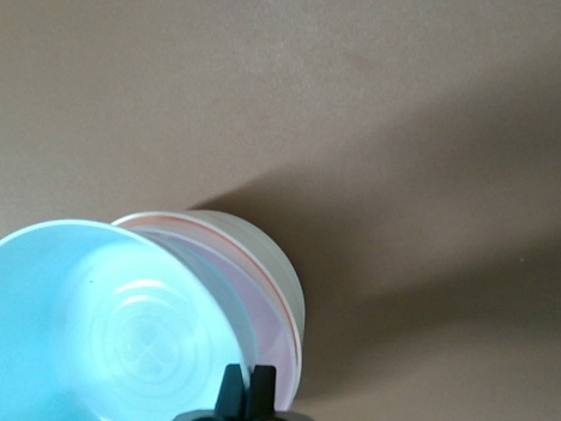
> distance camera the surface at (124, 382)
A rough figure will do.
About 20 centimetres
> What depth would a depth sensor at the camera report for the blue bowl at (78, 343)? A rough figure will do.
About 20 centimetres
> How far is the surface at (464, 260) from where the picture was taken? A rough figure will do.
About 21 centimetres
